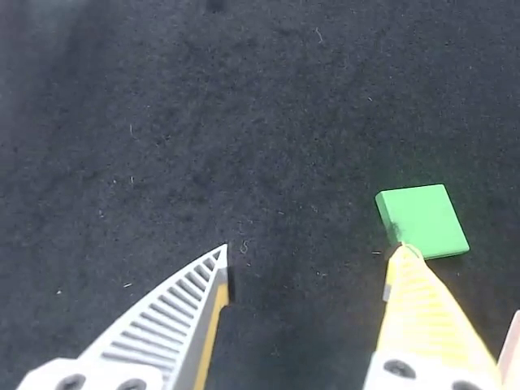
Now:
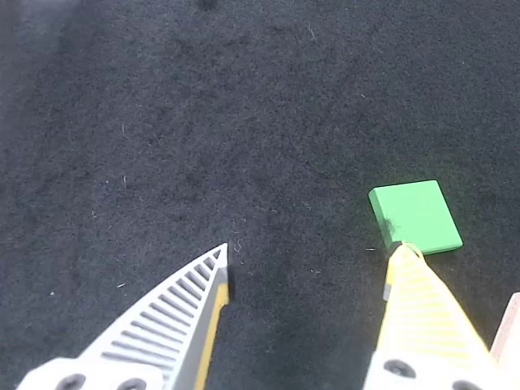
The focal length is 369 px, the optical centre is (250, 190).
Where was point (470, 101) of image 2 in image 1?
[477, 106]
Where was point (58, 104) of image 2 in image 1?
[66, 104]
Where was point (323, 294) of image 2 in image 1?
[329, 297]
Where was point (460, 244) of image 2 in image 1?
[466, 248]
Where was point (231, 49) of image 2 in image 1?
[239, 51]
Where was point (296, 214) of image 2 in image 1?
[302, 217]
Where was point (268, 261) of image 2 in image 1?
[274, 263]
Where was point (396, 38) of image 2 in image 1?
[404, 42]
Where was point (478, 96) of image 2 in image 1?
[485, 101]
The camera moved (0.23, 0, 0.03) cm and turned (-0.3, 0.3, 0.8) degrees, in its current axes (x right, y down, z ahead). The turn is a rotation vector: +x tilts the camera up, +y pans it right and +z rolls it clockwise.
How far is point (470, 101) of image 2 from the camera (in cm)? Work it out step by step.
Same point in image 1: (477, 106)
Lens distortion: small
With the camera's turn undone = (477, 106) rotated by (0.3, -0.3, -0.8) degrees = (473, 101)
Disparity in x = 473 - 470 = 3 px, too small to triangulate
Estimated depth: about 21.7 cm
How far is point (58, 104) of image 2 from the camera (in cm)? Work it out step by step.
Same point in image 1: (66, 104)
Lens distortion: small
With the camera's turn undone = (66, 104) rotated by (0.3, -0.3, -0.8) degrees = (62, 104)
Disparity in x = 62 - 58 = 4 px, too small to triangulate
Estimated depth: about 19.0 cm
